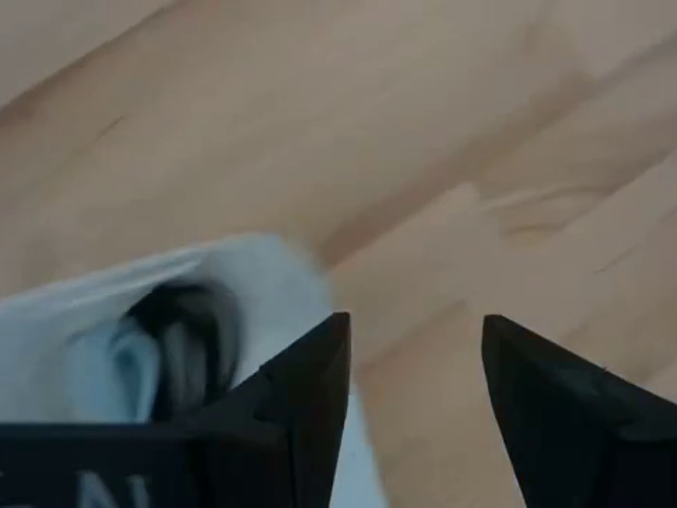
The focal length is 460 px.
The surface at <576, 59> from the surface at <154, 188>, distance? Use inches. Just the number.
8.2

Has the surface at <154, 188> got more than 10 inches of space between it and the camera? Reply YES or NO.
NO

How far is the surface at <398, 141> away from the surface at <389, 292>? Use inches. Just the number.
2.8

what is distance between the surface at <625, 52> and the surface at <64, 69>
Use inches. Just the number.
10.2

